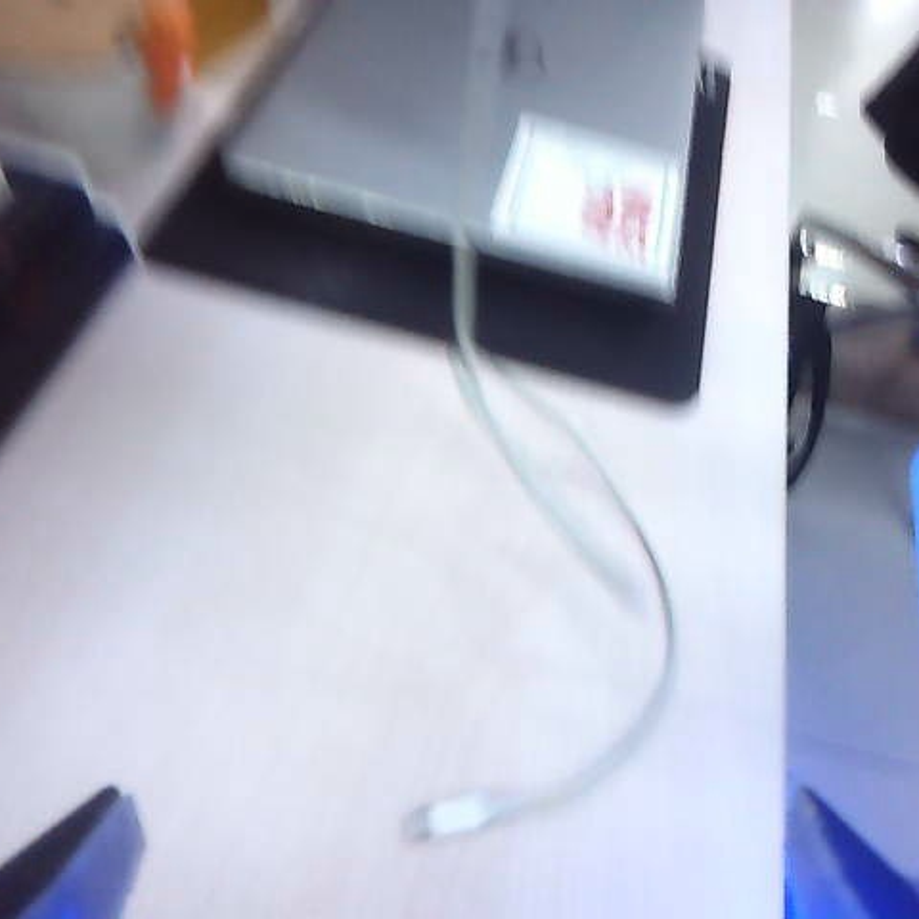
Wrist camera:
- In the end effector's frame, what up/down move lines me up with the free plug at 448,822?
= down 167 millimetres
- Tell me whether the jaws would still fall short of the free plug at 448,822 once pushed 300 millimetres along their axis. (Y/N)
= N
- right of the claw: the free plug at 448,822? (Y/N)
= N
